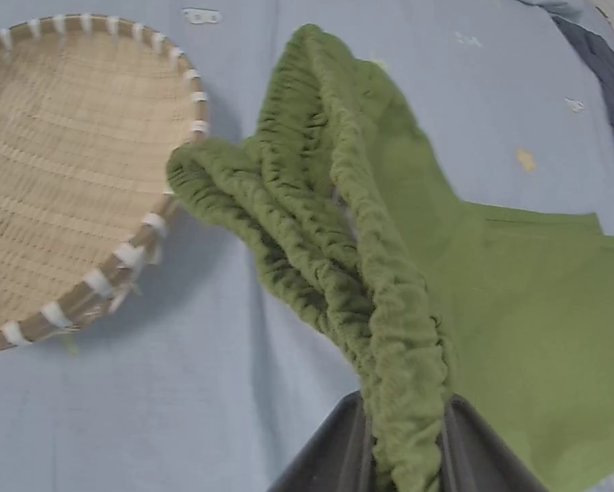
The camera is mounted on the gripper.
(1) Does the camera see the point at [488, 5] from a shorter distance than the point at [175, 393]?
Solution: no
(2) what depth is the point at [280, 397] at
(Unit: centimetres) A rough figure will do.
Solution: approximately 25 cm
(3) Where along the depth axis is the point at [610, 399], counting from the camera, in centimetres? A rough figure will do.
Solution: approximately 26 cm
(4) Estimate depth: the point at [193, 448]. (Unit: centimetres) A rough figure will do.
Solution: approximately 23 cm
(5) How far are the point at [280, 397] and the point at [597, 393] from each other, in centimetres? A rough figure will do.
Solution: approximately 30 cm
